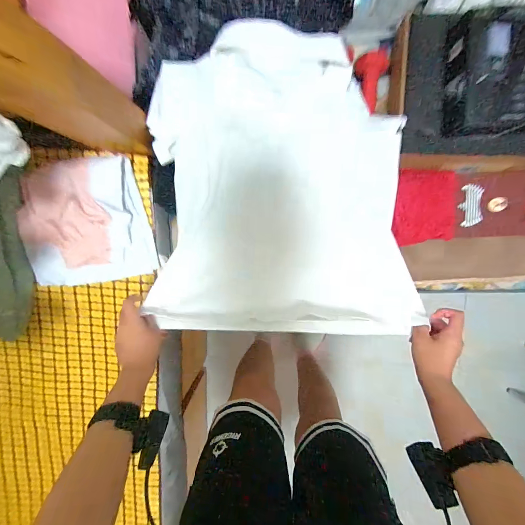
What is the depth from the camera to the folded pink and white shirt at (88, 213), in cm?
65.9
